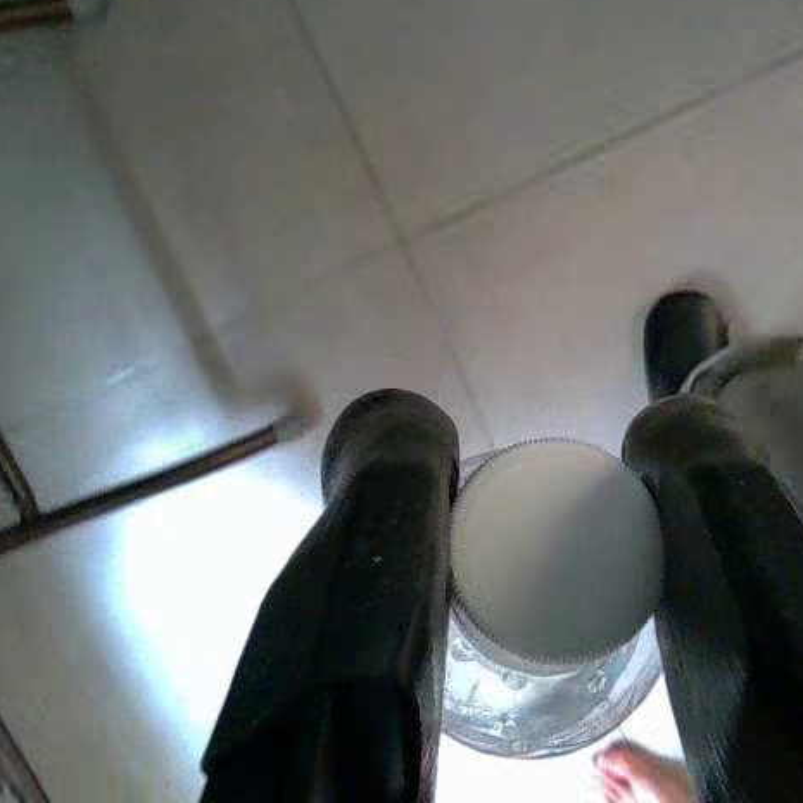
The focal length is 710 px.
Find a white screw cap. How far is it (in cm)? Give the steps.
Position in the image: (558, 556)
Edges: (556, 442), (556, 663)
Apparent size = 663 − 442 = 221 px
True size ≈ 2.7 cm
Depth = focal length × true size / apparent size = 710 × 2.7 / 221 = 8.7 cm
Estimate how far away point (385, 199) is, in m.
0.624
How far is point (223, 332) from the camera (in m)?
0.685
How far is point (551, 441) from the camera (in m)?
0.092
